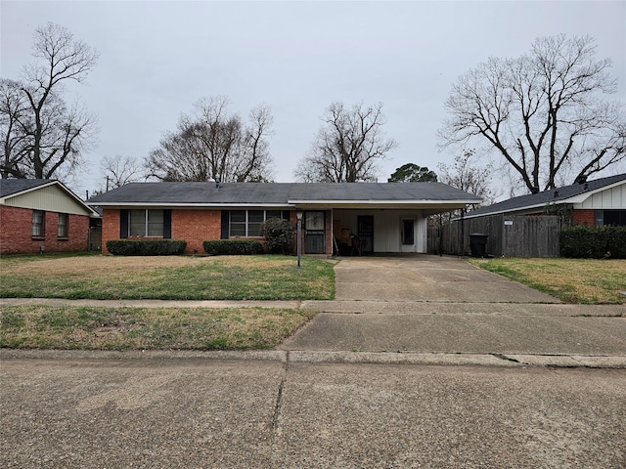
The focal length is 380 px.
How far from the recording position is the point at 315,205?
16953 millimetres

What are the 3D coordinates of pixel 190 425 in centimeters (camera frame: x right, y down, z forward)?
(-92, 144, 287)

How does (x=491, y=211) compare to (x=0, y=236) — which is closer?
(x=0, y=236)

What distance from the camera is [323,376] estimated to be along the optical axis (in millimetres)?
3945

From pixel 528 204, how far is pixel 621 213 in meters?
3.97

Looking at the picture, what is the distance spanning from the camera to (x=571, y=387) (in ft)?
12.1

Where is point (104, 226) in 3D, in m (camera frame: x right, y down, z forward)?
(-10.00, -0.40, 18.28)

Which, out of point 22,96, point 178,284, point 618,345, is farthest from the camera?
point 22,96

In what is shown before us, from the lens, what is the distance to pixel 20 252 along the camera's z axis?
19.3 m

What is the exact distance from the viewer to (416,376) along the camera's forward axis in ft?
12.9

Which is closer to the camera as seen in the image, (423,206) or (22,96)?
(423,206)

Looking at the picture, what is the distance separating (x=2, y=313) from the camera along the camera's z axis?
6.23 metres

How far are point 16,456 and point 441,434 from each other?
2856mm

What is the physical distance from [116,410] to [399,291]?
6.66 meters

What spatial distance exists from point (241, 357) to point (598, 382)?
3788 mm

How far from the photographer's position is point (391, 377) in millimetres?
3912

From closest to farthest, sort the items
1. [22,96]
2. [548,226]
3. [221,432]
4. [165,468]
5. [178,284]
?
1. [165,468]
2. [221,432]
3. [178,284]
4. [548,226]
5. [22,96]

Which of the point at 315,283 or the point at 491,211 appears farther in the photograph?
the point at 491,211

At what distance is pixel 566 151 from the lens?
1292 inches

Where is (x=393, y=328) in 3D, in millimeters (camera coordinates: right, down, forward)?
(1204, 1409, 5695)

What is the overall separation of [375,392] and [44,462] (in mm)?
2533

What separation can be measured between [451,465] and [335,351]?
2.42 metres

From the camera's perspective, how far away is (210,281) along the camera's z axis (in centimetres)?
926
